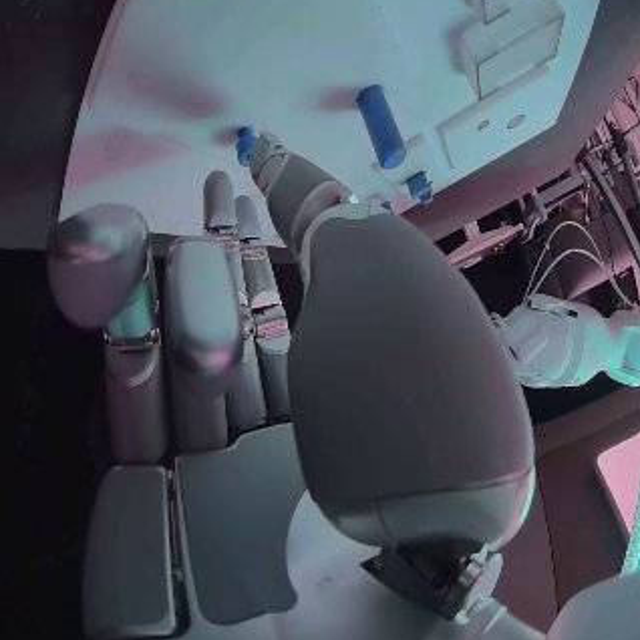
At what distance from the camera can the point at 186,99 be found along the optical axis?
0.11m

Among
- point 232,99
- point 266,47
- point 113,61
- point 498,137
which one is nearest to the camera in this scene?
point 113,61

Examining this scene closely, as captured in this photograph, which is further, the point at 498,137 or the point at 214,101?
the point at 498,137

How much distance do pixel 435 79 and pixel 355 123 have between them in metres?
0.06

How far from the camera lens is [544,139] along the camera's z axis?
0.29 metres

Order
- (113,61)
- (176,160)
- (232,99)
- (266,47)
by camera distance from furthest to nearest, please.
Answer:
(176,160) → (232,99) → (266,47) → (113,61)

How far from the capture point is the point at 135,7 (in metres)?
0.06

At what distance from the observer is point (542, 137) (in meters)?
0.28

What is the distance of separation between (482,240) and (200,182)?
1690mm

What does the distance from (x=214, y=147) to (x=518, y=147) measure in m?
0.39

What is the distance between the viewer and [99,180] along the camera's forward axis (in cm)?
12.6

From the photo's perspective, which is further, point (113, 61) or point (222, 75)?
point (222, 75)

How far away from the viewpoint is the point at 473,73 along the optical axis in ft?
0.40

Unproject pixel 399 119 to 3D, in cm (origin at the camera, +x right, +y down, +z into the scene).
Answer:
(6.3, -12.1, 17.8)

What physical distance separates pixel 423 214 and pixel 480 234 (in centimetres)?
134.1

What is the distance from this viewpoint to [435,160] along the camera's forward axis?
24.9 centimetres

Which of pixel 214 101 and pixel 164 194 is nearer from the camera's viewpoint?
pixel 214 101

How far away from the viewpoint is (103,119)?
3.63 inches

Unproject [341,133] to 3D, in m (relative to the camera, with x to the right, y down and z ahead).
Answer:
(0.016, -0.107, 0.174)

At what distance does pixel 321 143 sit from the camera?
178 mm

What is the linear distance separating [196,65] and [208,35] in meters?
0.01

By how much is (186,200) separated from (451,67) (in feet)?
0.70

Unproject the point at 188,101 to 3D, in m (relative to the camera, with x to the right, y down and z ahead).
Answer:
(-0.067, -0.086, 0.107)
